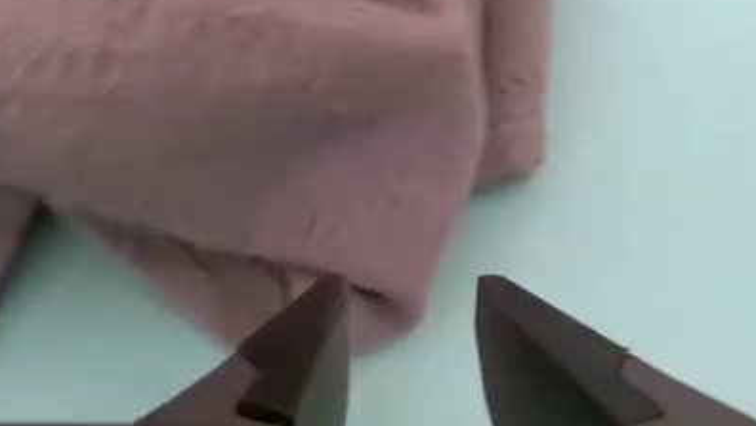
L/R offset from the jaws to the towel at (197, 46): 4 centimeters to the left
Camera frame vertical offset sign from the tool axis for the towel: up
